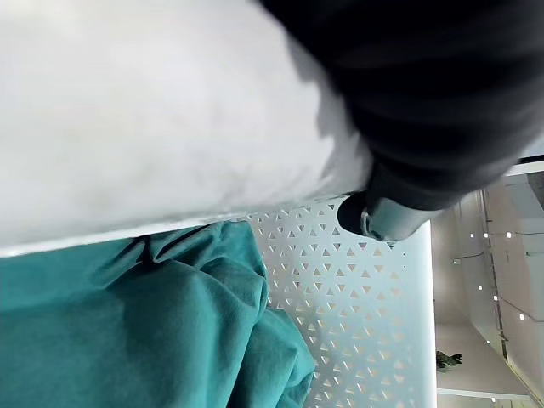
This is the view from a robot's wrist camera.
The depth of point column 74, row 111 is 4 cm.
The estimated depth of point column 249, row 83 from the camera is 5 cm.
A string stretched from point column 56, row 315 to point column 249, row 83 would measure 9 cm.
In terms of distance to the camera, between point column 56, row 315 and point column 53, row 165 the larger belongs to point column 56, row 315.
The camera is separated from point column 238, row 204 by 7 cm.
